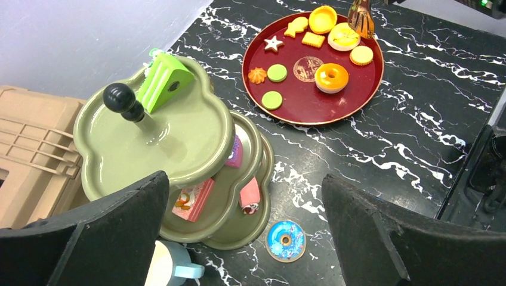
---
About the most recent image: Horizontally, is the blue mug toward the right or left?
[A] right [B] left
[B]
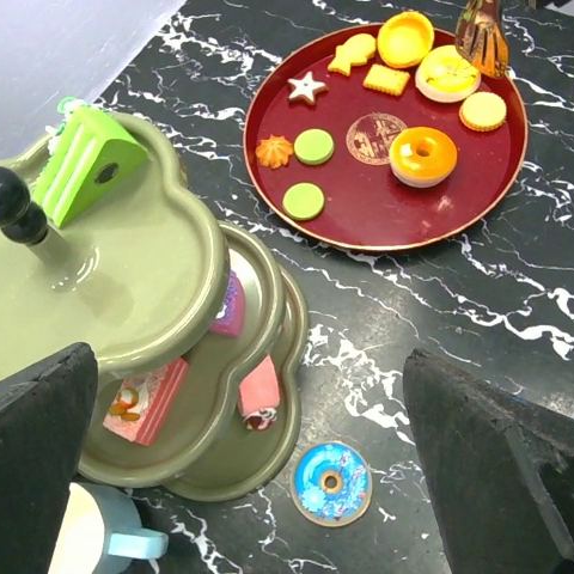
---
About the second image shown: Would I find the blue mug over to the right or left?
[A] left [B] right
[A]
